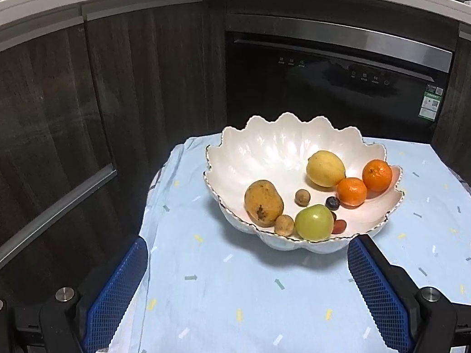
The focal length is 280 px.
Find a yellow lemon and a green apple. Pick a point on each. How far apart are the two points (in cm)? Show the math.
Yellow lemon: pixel (324, 169), depth ~ 39.1 cm
Green apple: pixel (313, 222), depth ~ 31.4 cm
Offset in the image plane ~ 6.9 cm
Depth offset = 39.1 - 31.4 = 7.7 cm
Total distance = sqrt(offset in the image plane**2 + depth offset**2) = sqrt(6.9**2 + 7.7**2) = 10.3 cm
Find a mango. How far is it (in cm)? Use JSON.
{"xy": [263, 203], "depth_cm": 34.3}
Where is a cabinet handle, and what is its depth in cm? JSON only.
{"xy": [24, 243], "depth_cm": 38.5}
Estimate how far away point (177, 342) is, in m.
0.23
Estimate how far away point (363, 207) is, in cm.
37.6
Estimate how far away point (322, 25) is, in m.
0.57
